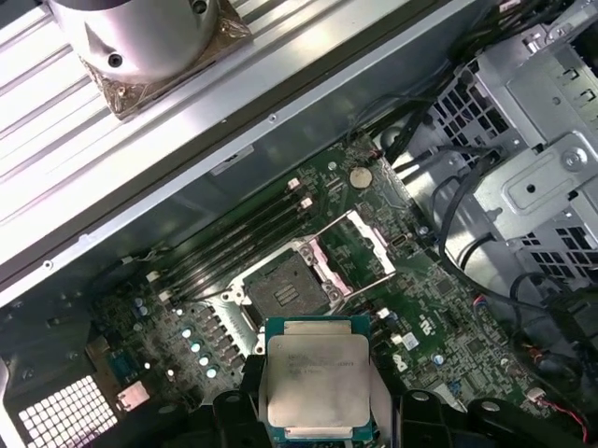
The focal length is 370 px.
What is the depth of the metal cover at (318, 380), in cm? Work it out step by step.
Physical size ≈ 3.7 cm
Edge pixels: (318, 335), (318, 427)
Size in the image = 427 - 335 = 92 px
Depth = focal length · physical size / size in the image = 370 · 3.7 / 92 = 14.9 cm
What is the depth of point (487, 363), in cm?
32.4
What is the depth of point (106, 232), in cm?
19.0
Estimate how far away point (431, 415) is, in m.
0.103
